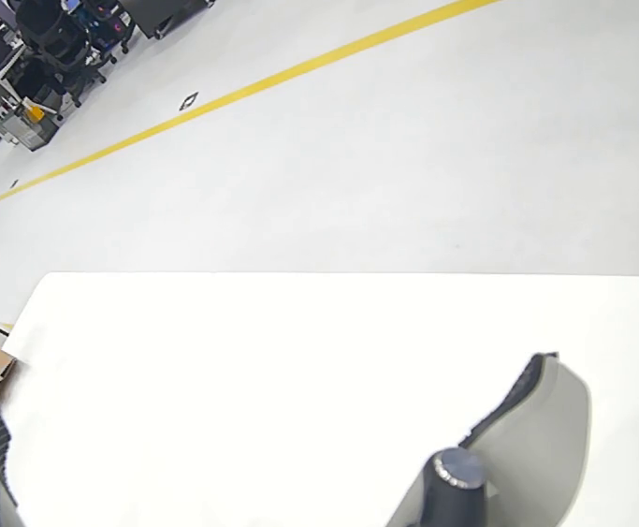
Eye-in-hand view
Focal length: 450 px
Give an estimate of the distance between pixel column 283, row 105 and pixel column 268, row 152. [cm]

29.0 centimetres

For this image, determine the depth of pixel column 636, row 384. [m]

0.261 metres

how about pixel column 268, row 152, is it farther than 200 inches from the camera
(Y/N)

N

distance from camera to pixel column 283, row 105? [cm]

204.0 centimetres

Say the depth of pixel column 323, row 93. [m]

1.928 metres

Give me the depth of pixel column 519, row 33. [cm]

152.5 centimetres

